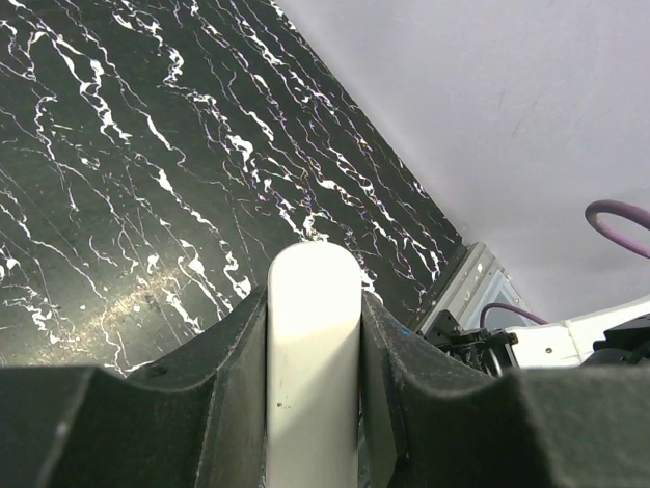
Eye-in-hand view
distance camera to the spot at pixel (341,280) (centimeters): 11.7
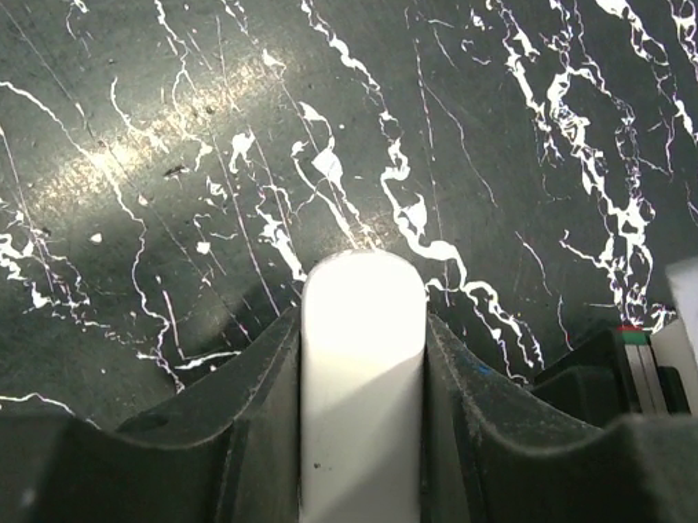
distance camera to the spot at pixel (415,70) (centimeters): 31.3
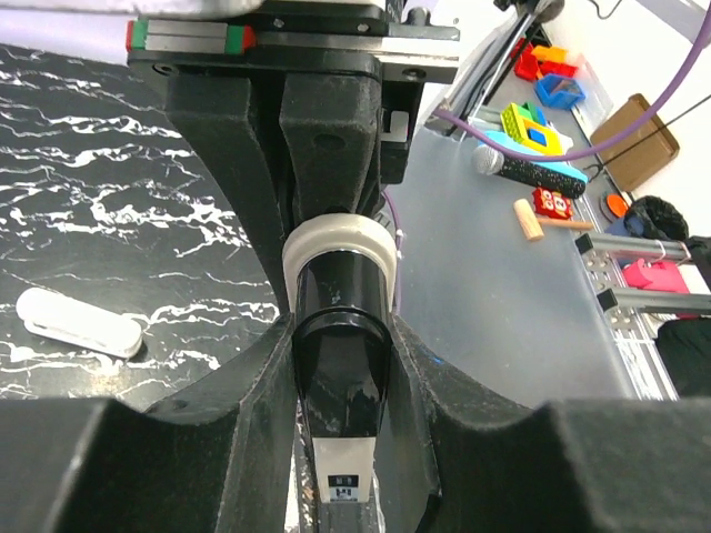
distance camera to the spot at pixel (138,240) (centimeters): 49.7
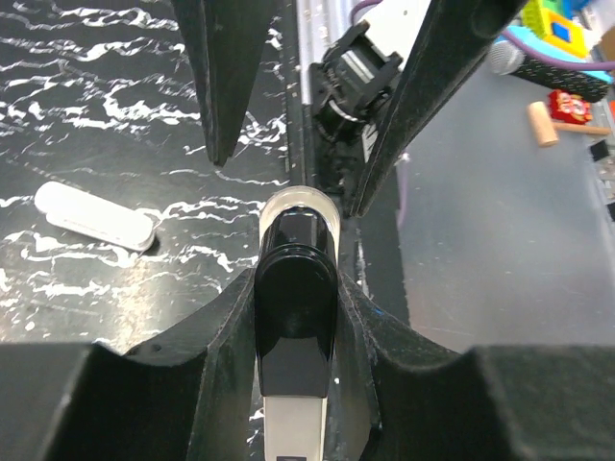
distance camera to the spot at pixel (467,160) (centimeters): 55.3
